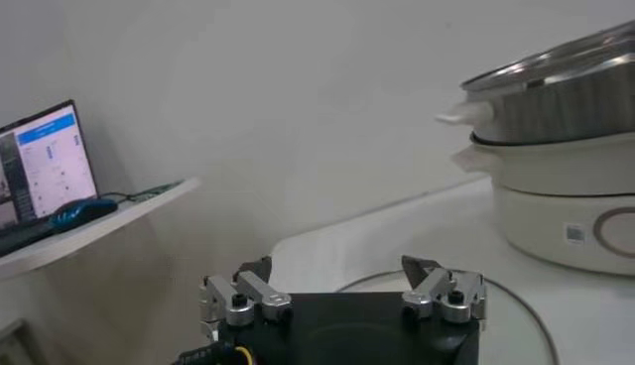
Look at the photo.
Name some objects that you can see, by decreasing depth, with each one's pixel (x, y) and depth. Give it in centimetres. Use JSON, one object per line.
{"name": "laptop", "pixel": [45, 165], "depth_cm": 74.5}
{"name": "blue computer mouse", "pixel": [72, 214], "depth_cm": 48.6}
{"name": "white electric steamer pot", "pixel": [554, 132], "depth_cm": 30.1}
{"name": "stainless steel steamer basket", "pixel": [584, 87], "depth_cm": 27.1}

